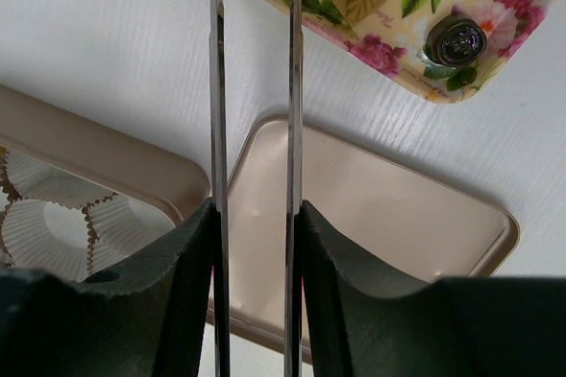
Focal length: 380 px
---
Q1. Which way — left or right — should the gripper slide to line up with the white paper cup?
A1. left

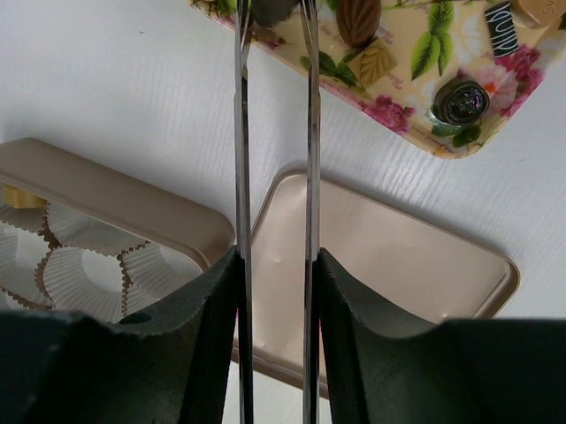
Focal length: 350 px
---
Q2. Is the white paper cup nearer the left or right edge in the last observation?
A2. left

